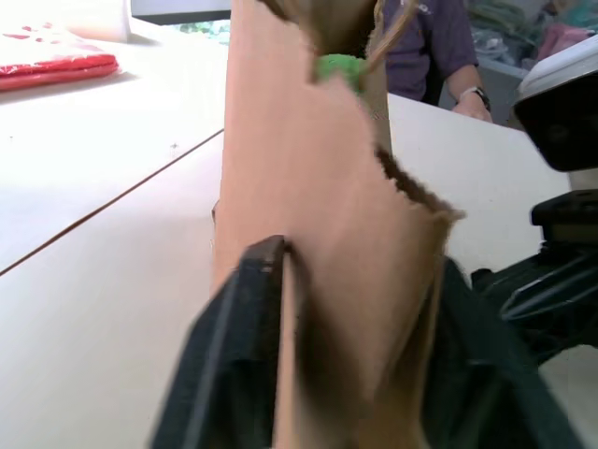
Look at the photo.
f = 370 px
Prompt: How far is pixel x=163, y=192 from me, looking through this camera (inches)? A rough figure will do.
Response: 11 in

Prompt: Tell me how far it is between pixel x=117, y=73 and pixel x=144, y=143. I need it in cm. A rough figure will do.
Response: 19 cm

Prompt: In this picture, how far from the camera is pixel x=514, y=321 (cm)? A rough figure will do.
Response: 11 cm

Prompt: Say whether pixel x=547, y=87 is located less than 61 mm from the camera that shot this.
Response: No

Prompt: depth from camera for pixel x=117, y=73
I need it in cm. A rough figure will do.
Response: 45 cm

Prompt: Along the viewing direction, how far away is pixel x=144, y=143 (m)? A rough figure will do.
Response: 0.33 m

